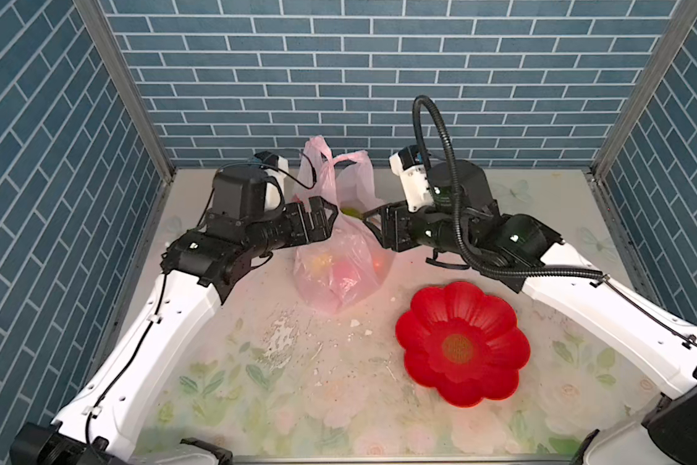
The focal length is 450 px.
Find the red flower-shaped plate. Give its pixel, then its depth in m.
(465, 344), 0.923 m
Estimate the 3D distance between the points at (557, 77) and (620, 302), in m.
0.731
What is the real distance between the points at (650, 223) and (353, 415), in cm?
80.9
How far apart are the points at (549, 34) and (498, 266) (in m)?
0.676
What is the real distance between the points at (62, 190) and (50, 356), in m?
0.299
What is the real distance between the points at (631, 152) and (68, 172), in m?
1.268
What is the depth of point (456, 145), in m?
1.210
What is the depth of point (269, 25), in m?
0.954
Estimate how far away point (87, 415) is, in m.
0.406
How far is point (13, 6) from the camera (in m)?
0.731
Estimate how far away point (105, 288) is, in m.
0.996
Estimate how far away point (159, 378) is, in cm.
45.5
